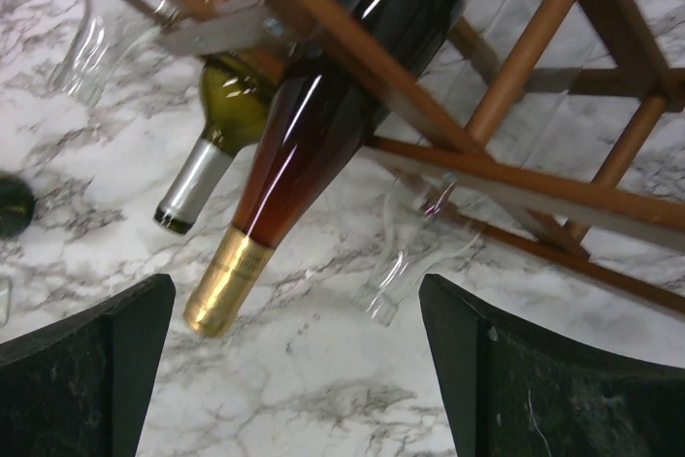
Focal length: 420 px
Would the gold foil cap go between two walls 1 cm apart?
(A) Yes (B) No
(B)
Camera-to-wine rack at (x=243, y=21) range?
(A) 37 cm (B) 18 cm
(B)
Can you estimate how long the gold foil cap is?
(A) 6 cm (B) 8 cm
(A)
